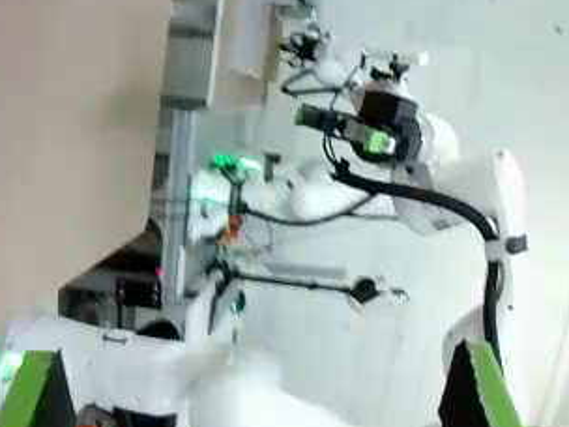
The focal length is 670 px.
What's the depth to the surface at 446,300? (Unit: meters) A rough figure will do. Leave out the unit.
4.4
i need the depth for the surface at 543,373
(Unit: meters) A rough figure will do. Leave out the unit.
4.4
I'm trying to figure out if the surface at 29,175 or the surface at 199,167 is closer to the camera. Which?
surface at 29,175
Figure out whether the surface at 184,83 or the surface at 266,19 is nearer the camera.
surface at 184,83
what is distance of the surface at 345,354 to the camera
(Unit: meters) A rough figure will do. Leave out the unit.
4.6
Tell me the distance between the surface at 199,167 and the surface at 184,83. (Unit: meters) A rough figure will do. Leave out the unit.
0.3
